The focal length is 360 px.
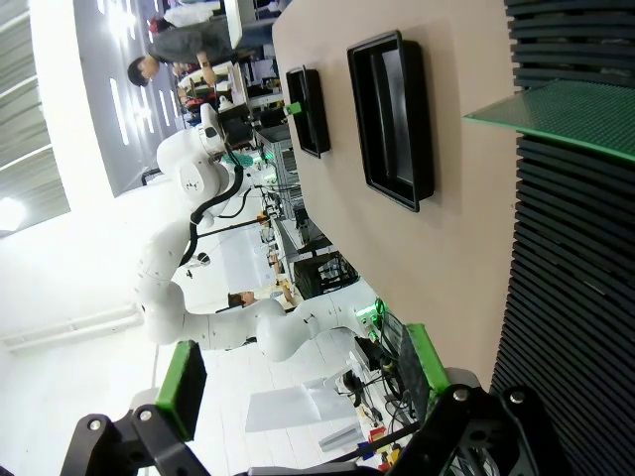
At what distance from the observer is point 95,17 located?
3386 mm

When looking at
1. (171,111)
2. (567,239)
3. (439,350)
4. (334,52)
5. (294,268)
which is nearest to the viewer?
(567,239)

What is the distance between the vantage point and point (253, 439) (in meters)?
2.510

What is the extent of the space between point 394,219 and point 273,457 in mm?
2496

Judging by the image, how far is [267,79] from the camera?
3148mm

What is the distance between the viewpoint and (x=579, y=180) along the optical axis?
0.558 ft

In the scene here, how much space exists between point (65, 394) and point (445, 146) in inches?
177.40

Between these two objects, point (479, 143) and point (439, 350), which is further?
point (439, 350)

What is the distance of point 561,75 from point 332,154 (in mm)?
561

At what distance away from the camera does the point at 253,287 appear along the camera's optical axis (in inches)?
107.61

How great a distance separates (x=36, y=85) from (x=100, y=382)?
3.502 metres

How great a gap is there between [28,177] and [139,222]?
1.579 meters

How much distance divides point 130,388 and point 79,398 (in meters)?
0.651

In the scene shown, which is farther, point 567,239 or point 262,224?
point 262,224

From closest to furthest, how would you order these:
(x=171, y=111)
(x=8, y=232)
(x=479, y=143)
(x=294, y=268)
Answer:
(x=479, y=143), (x=294, y=268), (x=8, y=232), (x=171, y=111)

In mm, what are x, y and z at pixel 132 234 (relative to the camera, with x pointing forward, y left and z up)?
(3998, 2281, 128)

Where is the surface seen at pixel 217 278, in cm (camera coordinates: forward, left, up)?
(300.7, 87.1, -28.6)

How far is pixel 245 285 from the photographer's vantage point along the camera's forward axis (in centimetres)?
273.9

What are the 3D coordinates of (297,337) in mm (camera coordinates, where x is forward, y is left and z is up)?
(1013, 63, -268)

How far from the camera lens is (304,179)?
102.7 cm

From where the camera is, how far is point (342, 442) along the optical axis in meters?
2.117

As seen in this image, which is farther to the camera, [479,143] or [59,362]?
[59,362]

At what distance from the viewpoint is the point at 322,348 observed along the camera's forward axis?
3463mm
